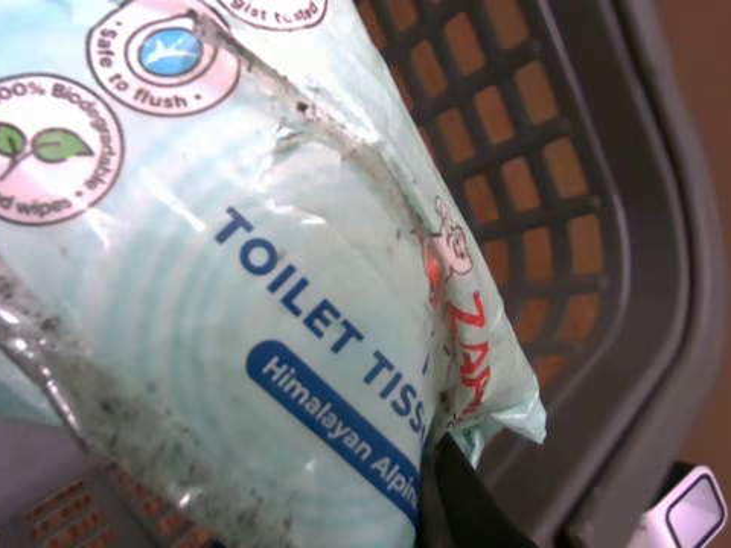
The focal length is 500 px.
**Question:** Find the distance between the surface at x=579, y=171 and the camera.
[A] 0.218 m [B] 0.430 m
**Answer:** [A]

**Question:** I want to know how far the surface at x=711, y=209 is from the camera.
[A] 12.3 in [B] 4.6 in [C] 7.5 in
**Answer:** [C]

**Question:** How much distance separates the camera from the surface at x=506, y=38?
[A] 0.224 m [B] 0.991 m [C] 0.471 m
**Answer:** [A]

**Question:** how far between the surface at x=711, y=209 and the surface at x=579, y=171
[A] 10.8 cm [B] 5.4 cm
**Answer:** [B]

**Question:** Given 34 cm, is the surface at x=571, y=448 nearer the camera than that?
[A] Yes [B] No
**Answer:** [A]

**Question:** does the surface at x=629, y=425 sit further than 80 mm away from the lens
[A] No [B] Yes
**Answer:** [B]

